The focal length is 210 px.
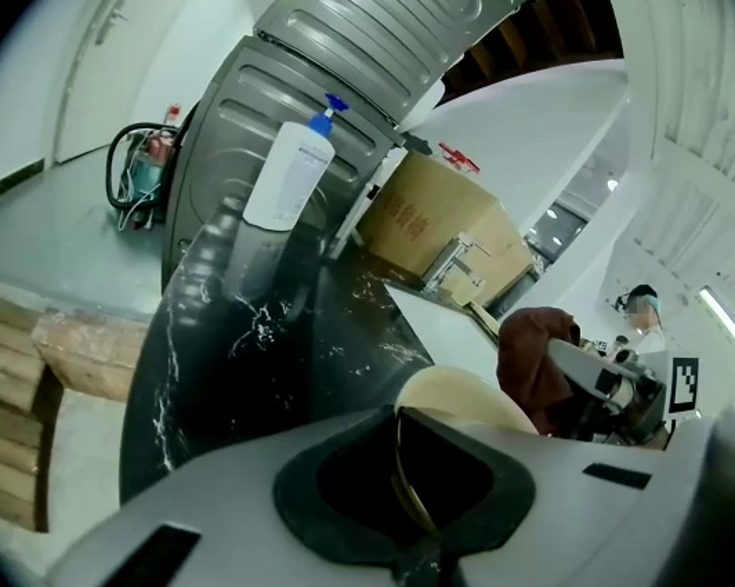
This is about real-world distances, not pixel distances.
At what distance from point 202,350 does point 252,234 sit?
0.186m

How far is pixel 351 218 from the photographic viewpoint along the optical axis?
2.300 ft

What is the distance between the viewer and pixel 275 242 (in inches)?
10.77

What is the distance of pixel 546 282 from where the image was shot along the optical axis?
1392mm

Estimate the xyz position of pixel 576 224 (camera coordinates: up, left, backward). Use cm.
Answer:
(172.5, -473.4, -333.3)

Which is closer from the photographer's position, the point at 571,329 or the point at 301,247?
the point at 571,329

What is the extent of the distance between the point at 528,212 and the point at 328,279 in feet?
3.943

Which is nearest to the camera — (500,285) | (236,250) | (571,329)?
(571,329)

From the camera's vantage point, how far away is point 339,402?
14.0 cm

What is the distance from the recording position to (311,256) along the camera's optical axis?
0.987 feet

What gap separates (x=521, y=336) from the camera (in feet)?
0.531

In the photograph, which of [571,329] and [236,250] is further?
[236,250]

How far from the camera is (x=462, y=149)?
4.477ft

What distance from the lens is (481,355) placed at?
16.53 inches

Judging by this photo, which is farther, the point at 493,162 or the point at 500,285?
the point at 493,162

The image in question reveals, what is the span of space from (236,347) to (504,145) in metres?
1.731

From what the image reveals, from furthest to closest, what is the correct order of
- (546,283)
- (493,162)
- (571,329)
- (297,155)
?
(546,283) → (493,162) → (297,155) → (571,329)

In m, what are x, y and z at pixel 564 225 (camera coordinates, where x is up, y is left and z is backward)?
(1.711, -4.541, -3.564)

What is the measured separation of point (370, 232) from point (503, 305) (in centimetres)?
166.4

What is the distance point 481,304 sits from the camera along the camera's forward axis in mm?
928

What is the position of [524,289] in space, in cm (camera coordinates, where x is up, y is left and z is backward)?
(6.2, -150.6, -168.9)

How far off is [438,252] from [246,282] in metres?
0.559

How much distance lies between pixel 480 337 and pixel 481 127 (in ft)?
5.563
